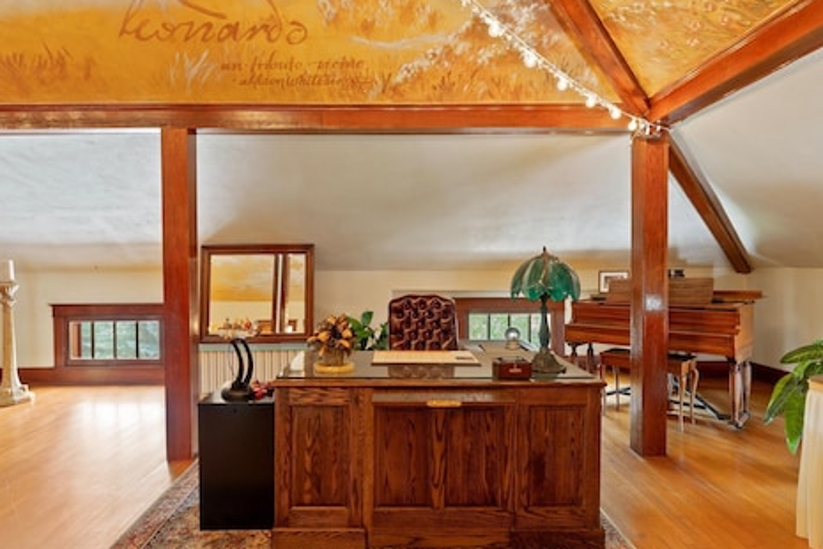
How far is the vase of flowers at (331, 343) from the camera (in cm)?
295.1
